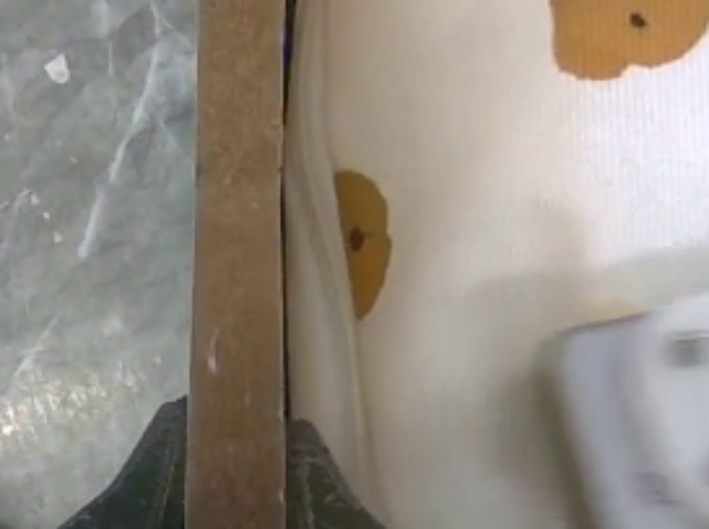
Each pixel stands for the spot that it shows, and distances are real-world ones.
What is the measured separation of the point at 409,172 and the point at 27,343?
0.181 metres

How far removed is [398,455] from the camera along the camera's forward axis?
0.693ft

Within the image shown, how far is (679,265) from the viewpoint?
0.626 ft

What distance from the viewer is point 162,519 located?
0.324ft

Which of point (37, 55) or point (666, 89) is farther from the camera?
point (37, 55)

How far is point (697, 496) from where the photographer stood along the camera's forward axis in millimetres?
148

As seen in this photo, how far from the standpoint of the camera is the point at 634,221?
0.632 feet

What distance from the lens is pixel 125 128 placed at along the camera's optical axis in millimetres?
357

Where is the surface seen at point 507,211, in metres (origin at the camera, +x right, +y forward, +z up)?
(0.029, 0.200, 0.010)

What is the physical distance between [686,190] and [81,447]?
22.2 centimetres

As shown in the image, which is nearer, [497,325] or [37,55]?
[497,325]

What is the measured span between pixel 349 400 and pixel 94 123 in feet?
0.598

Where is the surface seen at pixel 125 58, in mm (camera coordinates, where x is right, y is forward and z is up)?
(-82, 362, 73)

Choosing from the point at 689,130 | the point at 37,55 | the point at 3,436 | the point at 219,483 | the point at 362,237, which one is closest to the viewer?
the point at 219,483

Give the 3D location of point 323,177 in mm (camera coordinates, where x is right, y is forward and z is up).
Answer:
(-7, 229, 19)

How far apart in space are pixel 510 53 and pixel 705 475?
3.73 inches

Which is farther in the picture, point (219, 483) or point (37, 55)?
point (37, 55)

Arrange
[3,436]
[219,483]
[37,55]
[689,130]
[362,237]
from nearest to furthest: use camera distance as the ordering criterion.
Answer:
[219,483] < [689,130] < [362,237] < [3,436] < [37,55]

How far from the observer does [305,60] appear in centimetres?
23.9

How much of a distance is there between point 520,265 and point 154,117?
0.652 feet

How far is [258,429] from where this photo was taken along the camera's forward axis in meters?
0.098

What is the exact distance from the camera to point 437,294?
0.204 metres

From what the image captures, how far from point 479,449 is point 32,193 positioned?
209 mm
